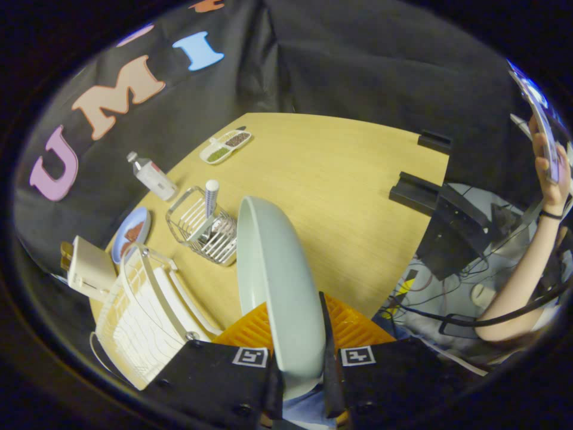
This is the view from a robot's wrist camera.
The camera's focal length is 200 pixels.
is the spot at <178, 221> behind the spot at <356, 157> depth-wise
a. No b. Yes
b

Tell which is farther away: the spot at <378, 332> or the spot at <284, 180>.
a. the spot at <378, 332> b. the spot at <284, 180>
b

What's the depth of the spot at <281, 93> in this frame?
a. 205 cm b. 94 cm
b

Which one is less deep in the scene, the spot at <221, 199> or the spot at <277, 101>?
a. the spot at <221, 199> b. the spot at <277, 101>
a

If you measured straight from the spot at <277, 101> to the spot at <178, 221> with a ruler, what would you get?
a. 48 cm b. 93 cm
b

